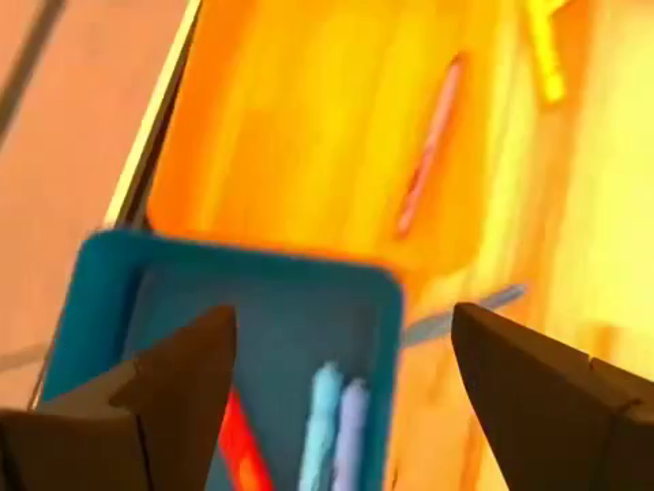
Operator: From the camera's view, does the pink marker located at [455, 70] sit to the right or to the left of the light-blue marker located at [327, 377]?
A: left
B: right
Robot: B
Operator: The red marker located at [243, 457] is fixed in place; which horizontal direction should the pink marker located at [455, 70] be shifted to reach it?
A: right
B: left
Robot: B
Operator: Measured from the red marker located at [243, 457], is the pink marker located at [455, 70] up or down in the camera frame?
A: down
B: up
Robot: B
